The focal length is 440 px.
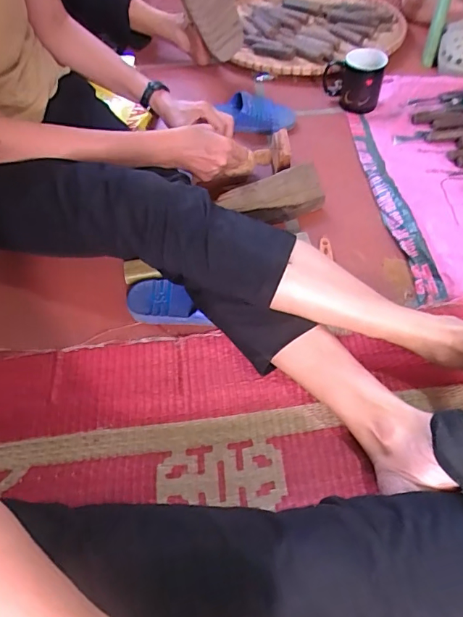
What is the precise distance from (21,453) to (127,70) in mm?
630

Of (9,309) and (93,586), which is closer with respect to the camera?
(93,586)

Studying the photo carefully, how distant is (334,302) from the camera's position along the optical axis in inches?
19.85

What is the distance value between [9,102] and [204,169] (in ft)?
0.95

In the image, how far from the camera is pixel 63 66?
726 mm

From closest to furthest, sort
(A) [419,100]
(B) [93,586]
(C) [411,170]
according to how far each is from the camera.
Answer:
1. (B) [93,586]
2. (C) [411,170]
3. (A) [419,100]

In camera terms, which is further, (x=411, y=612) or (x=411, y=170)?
(x=411, y=170)

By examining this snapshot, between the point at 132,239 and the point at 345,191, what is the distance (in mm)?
423

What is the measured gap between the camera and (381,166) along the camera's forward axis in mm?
774

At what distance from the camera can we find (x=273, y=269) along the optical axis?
0.51m

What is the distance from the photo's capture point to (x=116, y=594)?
1.112ft

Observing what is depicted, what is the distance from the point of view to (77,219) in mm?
508

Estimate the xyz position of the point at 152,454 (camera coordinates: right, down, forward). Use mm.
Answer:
(-91, 169, 520)

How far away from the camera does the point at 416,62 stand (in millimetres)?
1034

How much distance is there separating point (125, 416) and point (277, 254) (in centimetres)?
26.8

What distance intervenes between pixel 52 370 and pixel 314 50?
2.975 feet

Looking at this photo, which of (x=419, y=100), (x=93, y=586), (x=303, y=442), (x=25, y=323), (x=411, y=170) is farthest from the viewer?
(x=419, y=100)

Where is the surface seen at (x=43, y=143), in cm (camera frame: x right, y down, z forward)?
(-23.9, -21.0, 56.5)

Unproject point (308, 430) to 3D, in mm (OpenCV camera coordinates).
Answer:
(92, 145, 530)

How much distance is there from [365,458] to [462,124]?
67.1 cm

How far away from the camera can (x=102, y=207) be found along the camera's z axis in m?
0.49

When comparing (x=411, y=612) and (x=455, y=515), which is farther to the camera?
(x=455, y=515)

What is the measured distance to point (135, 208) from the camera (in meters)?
0.47
